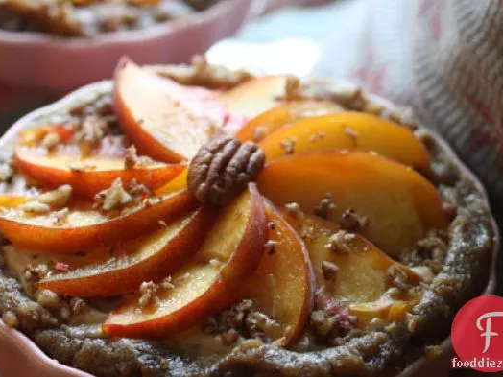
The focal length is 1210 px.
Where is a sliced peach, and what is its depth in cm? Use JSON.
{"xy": [86, 223], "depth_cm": 32.4}
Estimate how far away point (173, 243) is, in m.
0.317
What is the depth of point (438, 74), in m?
0.387
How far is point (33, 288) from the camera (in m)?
0.321
